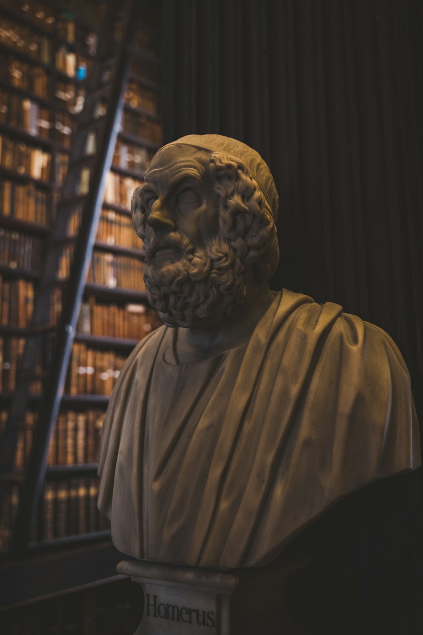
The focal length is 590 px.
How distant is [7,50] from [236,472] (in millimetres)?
3121

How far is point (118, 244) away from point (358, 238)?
2.48 metres

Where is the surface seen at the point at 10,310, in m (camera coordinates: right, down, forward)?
(-1.11, -0.04, 3.23)

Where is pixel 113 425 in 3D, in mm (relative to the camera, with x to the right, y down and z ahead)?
(-244, 269, 1461)

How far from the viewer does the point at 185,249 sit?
1308mm

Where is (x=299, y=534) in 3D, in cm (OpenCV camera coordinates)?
(22, 55, 147)

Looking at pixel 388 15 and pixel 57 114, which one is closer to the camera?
pixel 388 15

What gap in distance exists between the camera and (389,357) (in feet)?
4.13

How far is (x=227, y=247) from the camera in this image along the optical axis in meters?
1.31

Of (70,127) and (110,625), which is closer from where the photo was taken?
(110,625)

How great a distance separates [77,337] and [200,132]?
1800 millimetres

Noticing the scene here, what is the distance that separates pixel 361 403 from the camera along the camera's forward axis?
1.19 m

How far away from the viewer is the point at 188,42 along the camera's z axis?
6.80ft

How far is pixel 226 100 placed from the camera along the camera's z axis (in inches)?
77.2

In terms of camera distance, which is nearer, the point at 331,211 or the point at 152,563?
the point at 152,563

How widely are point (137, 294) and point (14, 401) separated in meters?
1.17

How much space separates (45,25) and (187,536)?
139 inches

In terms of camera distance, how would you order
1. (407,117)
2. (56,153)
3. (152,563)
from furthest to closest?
1. (56,153)
2. (407,117)
3. (152,563)

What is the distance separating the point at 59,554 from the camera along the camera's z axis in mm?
2768

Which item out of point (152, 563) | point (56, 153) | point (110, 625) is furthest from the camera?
point (56, 153)

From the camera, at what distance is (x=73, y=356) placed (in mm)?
3422

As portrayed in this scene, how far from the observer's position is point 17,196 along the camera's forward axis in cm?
336

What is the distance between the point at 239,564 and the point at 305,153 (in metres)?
1.15
